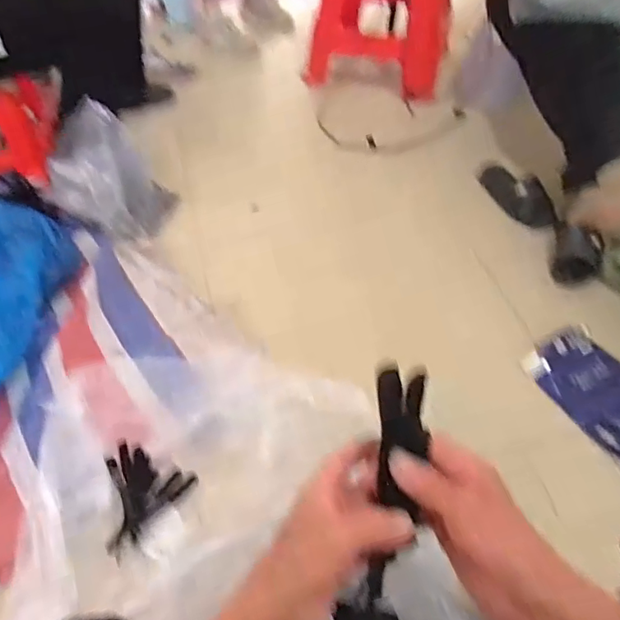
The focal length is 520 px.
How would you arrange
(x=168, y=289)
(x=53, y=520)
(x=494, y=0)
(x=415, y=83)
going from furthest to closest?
(x=415, y=83)
(x=494, y=0)
(x=168, y=289)
(x=53, y=520)

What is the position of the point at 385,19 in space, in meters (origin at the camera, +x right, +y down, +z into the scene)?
(0.255, -1.017, 1.807)

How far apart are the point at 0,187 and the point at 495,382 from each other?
127.2cm

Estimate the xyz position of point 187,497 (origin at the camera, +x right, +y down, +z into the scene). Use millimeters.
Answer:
(-201, 300, 848)

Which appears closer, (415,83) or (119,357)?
(119,357)

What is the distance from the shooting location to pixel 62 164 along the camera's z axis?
120.7cm

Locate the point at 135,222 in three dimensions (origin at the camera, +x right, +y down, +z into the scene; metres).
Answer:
(-0.432, -0.216, 1.234)

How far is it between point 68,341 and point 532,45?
123.8 centimetres

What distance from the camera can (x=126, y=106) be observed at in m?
1.439

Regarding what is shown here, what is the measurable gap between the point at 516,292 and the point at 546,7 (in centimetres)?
62.7

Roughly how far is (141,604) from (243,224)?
85.9cm

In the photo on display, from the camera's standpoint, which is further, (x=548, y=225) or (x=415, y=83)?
(x=415, y=83)

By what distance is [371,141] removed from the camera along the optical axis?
1.540 meters

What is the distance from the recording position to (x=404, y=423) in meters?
0.383

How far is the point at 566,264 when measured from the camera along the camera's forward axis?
3.790 feet

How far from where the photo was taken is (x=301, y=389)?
3.041 ft

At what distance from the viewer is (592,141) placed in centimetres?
116.5

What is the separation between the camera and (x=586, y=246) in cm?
114.8

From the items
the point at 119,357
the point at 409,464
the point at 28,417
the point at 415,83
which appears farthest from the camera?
the point at 415,83

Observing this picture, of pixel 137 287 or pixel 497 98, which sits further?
pixel 497 98

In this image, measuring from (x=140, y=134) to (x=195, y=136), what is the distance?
180 mm

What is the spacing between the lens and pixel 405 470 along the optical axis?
375mm

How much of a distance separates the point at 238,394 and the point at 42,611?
426mm
